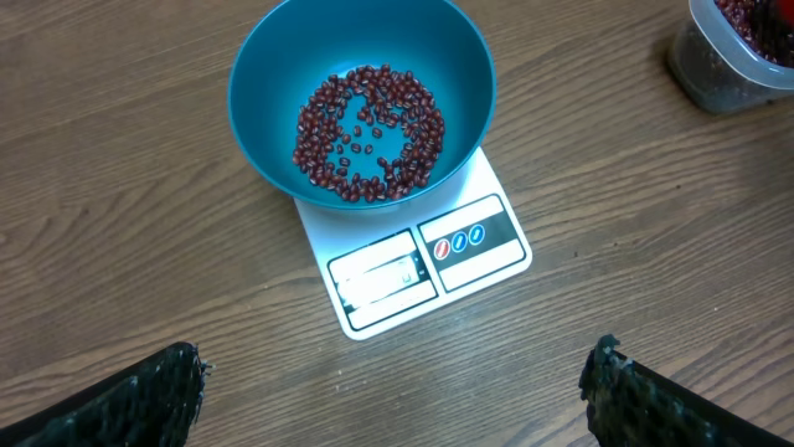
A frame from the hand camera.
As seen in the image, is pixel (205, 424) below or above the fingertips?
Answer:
Below
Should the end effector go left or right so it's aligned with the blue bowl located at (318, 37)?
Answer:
Left
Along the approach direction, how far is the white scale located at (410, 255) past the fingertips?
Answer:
19.0 centimeters
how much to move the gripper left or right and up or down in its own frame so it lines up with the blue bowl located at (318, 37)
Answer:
Left: 5.9 centimeters, up: 6.6 centimeters
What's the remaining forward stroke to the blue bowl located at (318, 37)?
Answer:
25.7 centimeters
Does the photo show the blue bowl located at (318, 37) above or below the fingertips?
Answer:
Above
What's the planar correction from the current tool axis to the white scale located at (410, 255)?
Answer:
Right: 0.9 centimeters, down: 8.1 centimeters
